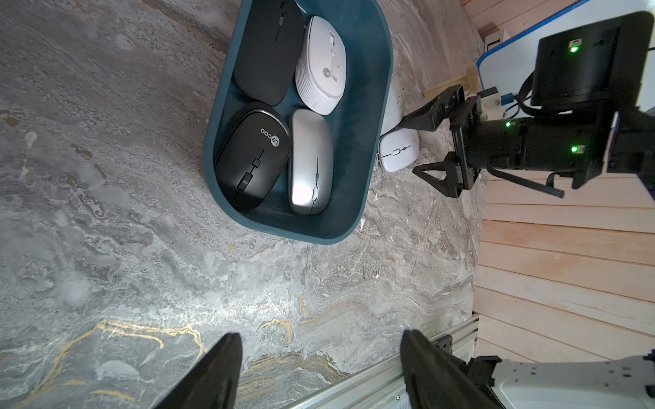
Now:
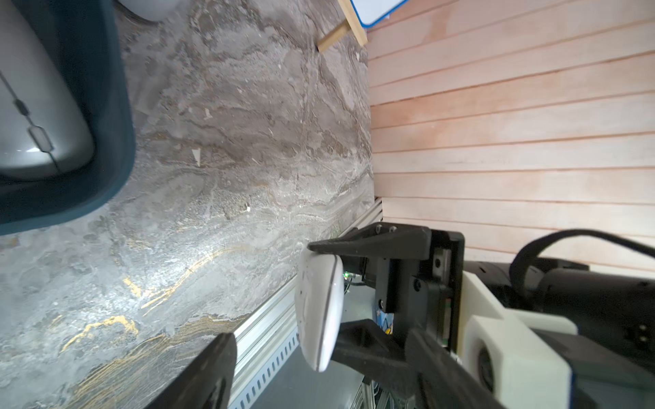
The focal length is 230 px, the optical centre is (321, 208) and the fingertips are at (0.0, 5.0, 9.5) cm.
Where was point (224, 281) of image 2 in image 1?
[345, 331]
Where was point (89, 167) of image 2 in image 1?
[320, 214]
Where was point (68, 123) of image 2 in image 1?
[325, 189]
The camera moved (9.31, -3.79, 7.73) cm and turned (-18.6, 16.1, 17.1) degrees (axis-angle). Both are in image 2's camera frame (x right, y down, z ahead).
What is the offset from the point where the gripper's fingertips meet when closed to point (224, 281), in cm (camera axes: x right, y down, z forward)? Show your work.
In image 1: (345, 331)
Lens distortion: small
Without the rotation = (345, 331) rotated by (18.6, -16.1, -17.1) degrees = (302, 245)
Shift in x = 302 - 224 = 78 px
Pixels from centre = 302 - 321 = -19 px
Depth = (focal length · move right - pixels from centre · move ahead) / shift = (230 · 9.31 - (-19) · 7.73) / 78 = (2141.3 - (-146.87)) / 78 = 2288.17 / 78 = 29.3 cm
Right of the camera ≈ -12.3 cm
Down from the camera ≈ 8.7 cm
From the fingertips = (right, down, depth) - fingertips = (-12.3, 8.7, 29.3) - (0.0, 5.0, 9.5) = (-12.3, 3.7, 19.8) cm
Would closing now pinch that exact spot? no
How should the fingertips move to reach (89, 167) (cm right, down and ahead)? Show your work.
In image 1: (320, 214)
Lens distortion: small
Without the rotation = (320, 214) rotated by (18.6, -16.1, -17.1) degrees = (242, 147)
Shift in x = 242 - 89 = 153 px
Pixels from centre = 242 - 321 = -79 px
Depth = (focal length · move right - pixels from centre · move ahead) / shift = (230 · 9.31 - (-79) · 7.73) / 153 = (2141.3 - (-610.67)) / 153 = 2751.97 / 153 = 18.0 cm
Right of the camera = (x - centre x) · depth / focal length = (89 - 321) · 18.0 / 230 = -18.2 cm
Down from the camera = (y - centre y) · depth / focal length = (167 - 208) · 18.0 / 230 = -3.2 cm
From the fingertips = (right, down, depth) - fingertips = (-18.2, -3.2, 18.0) - (0.0, 5.0, 9.5) = (-18.2, -8.2, 8.5) cm
Would closing now pinch that exact spot? no
